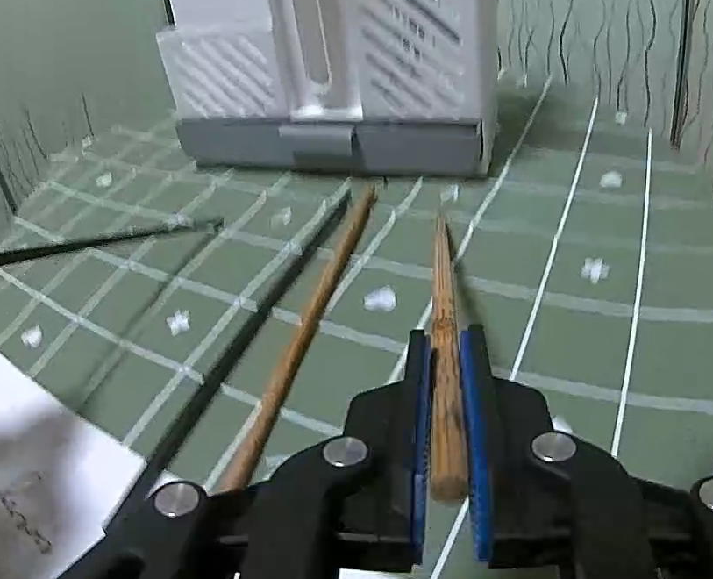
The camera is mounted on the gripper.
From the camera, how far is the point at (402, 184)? 34.8 centimeters.
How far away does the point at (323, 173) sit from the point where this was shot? 37.5 centimeters.
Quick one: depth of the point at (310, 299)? 27.5 centimeters.
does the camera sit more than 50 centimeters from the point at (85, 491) No.
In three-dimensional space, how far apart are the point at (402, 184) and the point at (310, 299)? 11.7 centimeters.
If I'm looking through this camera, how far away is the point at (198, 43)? 34.3 centimeters.
